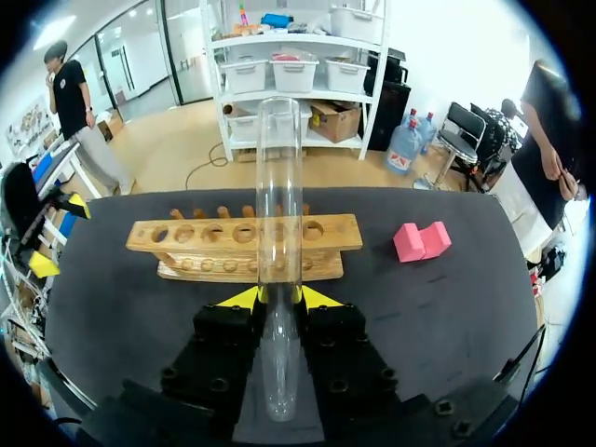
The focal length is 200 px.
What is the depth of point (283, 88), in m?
1.087
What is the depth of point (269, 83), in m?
1.164
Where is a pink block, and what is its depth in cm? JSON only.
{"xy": [406, 239], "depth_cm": 22.6}
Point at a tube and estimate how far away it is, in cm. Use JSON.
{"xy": [280, 144], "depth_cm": 9.9}
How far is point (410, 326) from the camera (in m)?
0.184
